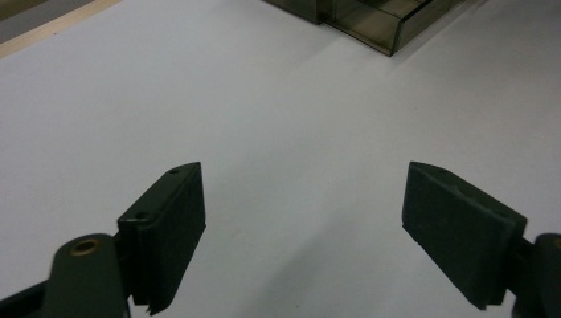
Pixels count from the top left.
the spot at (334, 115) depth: 20.1 cm.
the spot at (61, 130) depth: 22.6 cm.
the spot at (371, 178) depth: 17.0 cm.
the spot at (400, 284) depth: 13.6 cm.
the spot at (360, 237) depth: 15.0 cm.
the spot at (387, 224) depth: 15.3 cm.
